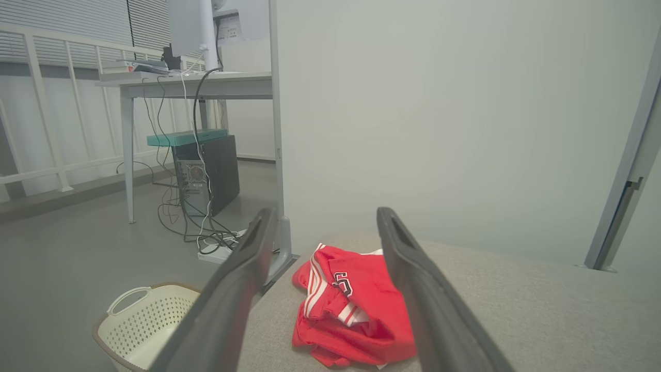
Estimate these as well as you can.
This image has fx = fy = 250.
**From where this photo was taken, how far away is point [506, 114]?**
Around 26.4 inches

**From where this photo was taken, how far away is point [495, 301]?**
Around 14.4 inches

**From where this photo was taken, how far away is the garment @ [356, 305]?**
Around 11.7 inches

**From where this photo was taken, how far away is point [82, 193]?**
Around 75.1 inches

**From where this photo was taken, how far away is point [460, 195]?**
Around 30.4 inches

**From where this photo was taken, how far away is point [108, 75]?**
Around 47.3 inches

